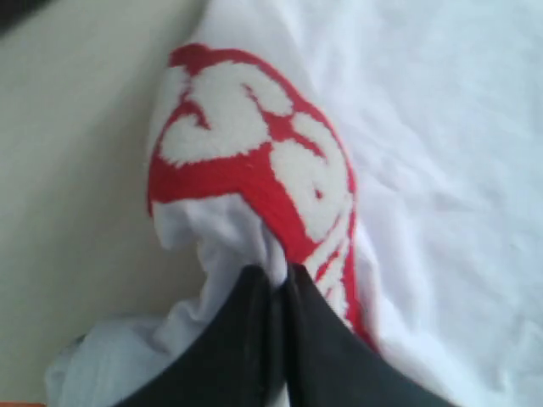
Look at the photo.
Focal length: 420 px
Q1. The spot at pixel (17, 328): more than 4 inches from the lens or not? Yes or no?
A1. Yes.

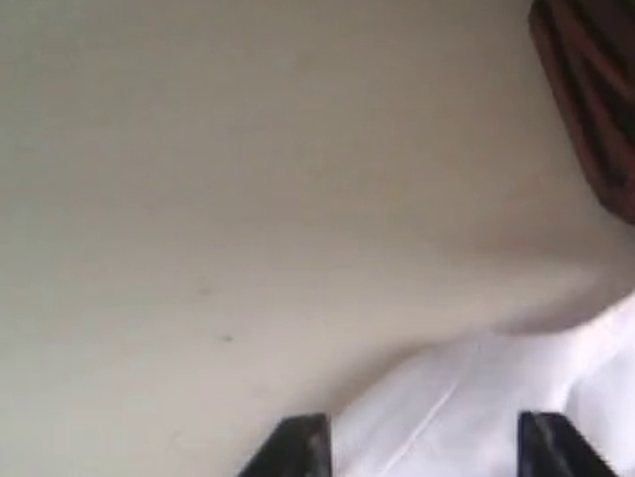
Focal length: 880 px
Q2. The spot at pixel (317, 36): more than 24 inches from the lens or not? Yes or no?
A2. No.

